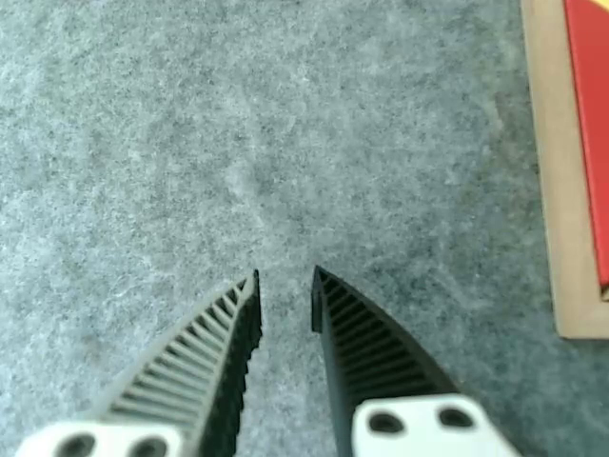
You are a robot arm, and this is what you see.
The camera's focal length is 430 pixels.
Out of the point at (109,23) and the point at (362,260), closest to the camera is the point at (362,260).
Measured from the camera, the point at (461,166) is 17.8 cm away.
Relative to the camera, the point at (173,185) sits at a depth of 19.2 cm.
The z-distance from the camera to the point at (245,215) is 18.7 cm.
The distance from the camera to the point at (77,121) is 20.3 cm.
Measured from the camera, the point at (52,213) is 19.8 cm away.
